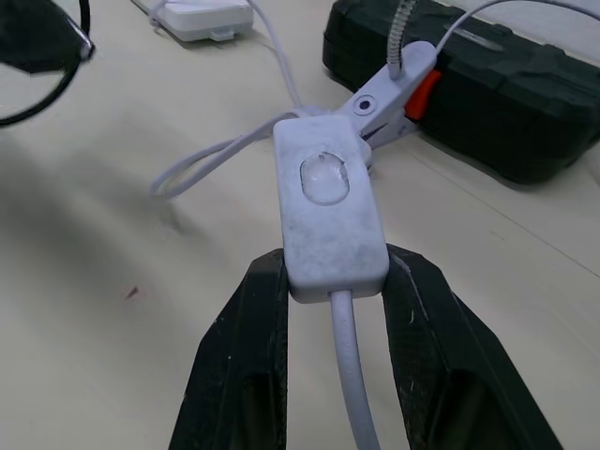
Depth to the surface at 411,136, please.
Roughly 32 centimetres from the viewpoint.

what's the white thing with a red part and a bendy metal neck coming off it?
a clip-on clamp

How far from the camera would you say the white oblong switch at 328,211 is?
Looks like 9 centimetres.

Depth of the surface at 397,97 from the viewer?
27 centimetres from the camera.

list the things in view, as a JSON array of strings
["white inline switch", "white cable", "white clamp", "dark green case", "white plastic box", "black gripper fingers", "black cable", "pale tabletop"]

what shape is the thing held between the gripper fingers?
It's a rectangular block with rounded edges.

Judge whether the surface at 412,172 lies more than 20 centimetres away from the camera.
Yes.

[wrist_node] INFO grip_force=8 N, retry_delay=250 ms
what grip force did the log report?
The log reported a grip force of 8 N.

